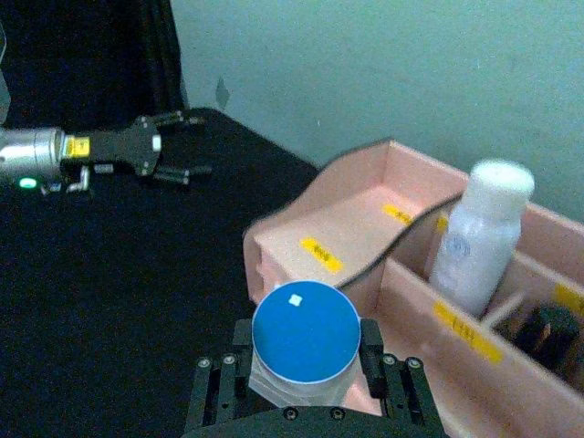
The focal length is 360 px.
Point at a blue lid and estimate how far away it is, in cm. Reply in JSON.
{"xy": [305, 324], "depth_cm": 15.3}
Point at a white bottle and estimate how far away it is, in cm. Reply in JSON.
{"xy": [479, 241], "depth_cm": 22.5}
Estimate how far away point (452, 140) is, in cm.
41.2
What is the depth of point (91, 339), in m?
0.347
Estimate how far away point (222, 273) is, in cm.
41.9
